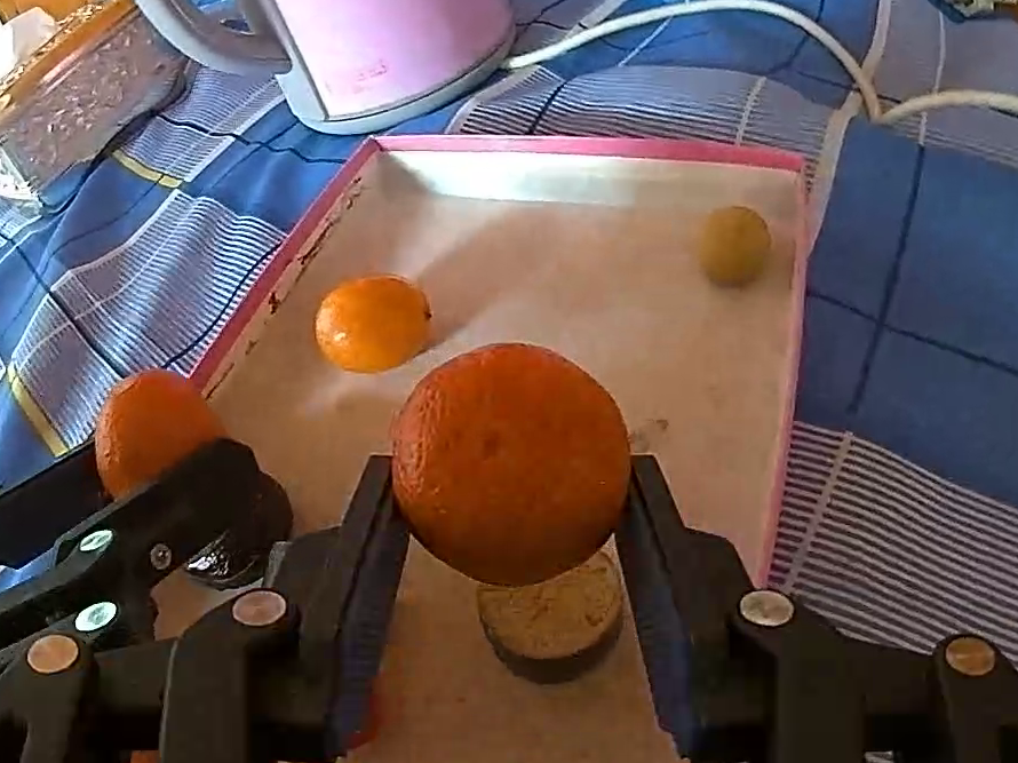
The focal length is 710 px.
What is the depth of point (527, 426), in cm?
10.1
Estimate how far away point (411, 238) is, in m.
0.297
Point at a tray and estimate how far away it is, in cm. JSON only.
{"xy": [566, 244], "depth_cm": 27.3}
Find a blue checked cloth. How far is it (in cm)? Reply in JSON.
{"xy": [1011, 445], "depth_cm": 17.8}
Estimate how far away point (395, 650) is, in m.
0.176
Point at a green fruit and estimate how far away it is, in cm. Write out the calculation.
Pixel: (738, 244)
Edge pixels: (734, 206), (734, 286)
Size in the image = 286 − 206 = 80 px
Actual size ≈ 2.7 cm
Distance = focal length × actual size / size in the image = 710 × 2.7 / 80 = 24.0 cm
